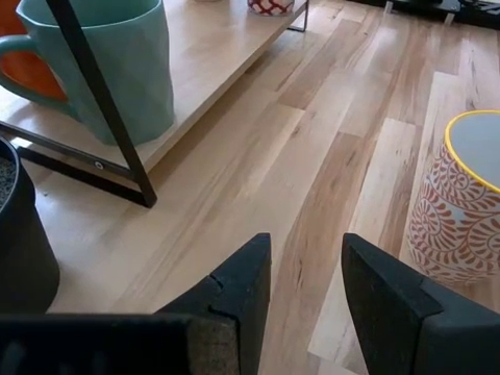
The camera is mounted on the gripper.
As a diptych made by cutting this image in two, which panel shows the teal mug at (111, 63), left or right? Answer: left
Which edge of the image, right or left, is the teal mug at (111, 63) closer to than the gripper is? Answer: left
